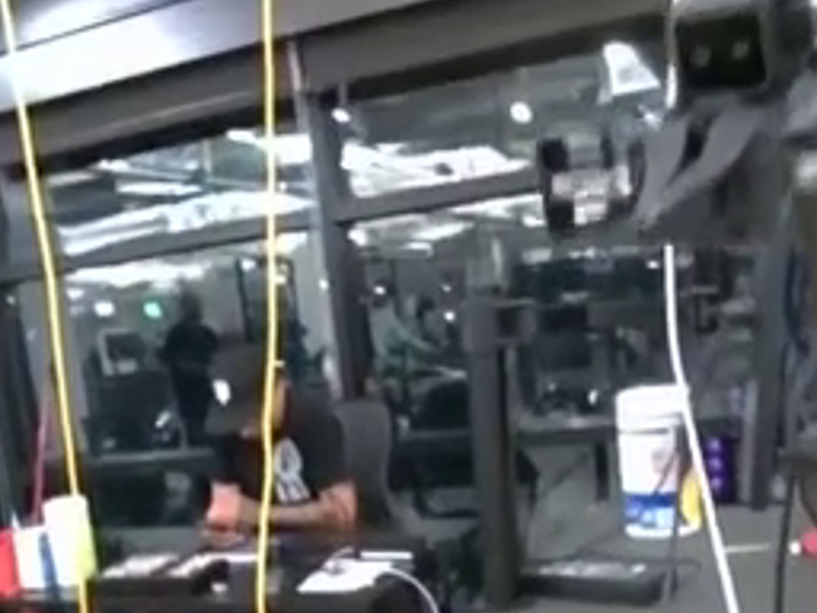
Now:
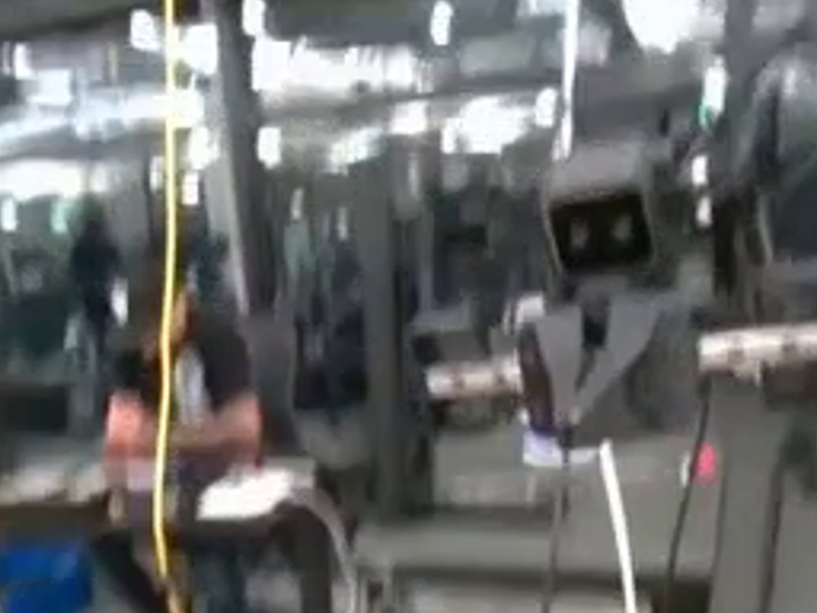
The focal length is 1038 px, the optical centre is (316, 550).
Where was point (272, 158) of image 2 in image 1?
[361, 245]
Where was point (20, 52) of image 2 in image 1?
[120, 154]
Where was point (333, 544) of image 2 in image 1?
out of view
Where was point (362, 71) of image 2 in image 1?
[447, 160]
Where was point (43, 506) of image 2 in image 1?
[147, 581]
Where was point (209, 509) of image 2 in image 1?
[308, 584]
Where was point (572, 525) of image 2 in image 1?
[681, 604]
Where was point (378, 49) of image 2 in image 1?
[466, 140]
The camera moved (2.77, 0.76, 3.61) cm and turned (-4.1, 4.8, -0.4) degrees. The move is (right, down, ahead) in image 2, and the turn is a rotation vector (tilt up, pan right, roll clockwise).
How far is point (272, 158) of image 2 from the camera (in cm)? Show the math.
In image 1: (361, 245)
Lens distortion: small
Without the rotation = (361, 245) rotated by (4.1, -4.8, 0.4) degrees = (276, 162)
Parallax in x = 276 − 272 = 4 px, too small to triangulate
Depth by eye ≈ 356.1 cm
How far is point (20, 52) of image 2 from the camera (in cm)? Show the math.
In image 1: (120, 154)
Lens distortion: small
Without the rotation = (120, 154) rotated by (4.1, -4.8, 0.4) degrees = (24, 56)
Parallax in x = 24 − 20 = 4 px, too small to triangulate
Depth by eye ≈ 367.1 cm
